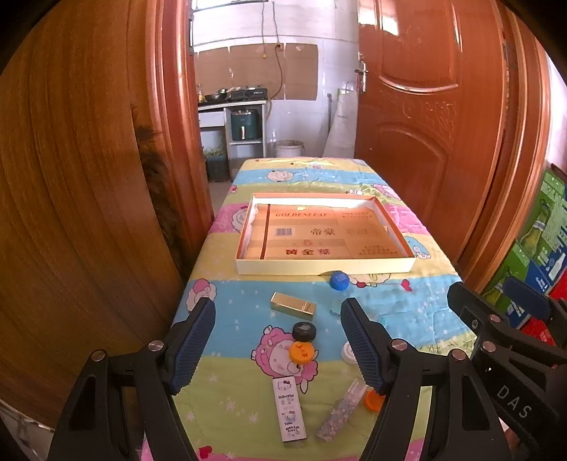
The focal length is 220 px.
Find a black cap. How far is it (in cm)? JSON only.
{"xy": [304, 332], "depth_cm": 24.9}
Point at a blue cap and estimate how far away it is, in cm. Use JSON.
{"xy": [339, 280], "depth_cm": 31.9}
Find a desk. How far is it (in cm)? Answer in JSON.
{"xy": [408, 305], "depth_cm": 28.6}
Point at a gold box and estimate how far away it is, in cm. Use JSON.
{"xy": [292, 306], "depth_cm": 28.1}
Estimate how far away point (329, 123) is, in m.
2.05
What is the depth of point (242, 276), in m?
0.34
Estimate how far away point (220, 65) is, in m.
1.64
